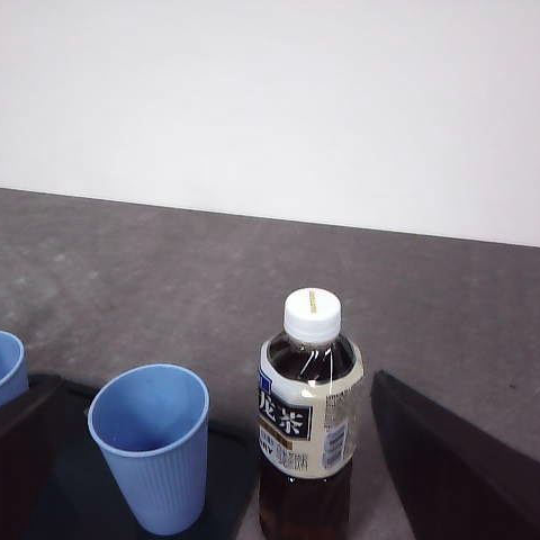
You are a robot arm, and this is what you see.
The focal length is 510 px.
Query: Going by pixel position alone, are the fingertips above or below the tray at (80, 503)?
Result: above
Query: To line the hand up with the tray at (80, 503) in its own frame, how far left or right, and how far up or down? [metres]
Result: left 0.111, down 0.251
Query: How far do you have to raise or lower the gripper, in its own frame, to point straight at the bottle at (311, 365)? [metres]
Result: down 0.078
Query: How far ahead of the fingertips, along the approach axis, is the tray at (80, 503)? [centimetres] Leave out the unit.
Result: 20.8
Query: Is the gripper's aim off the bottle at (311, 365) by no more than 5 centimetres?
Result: no
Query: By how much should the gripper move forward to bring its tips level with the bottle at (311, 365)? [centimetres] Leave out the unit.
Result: 13.6
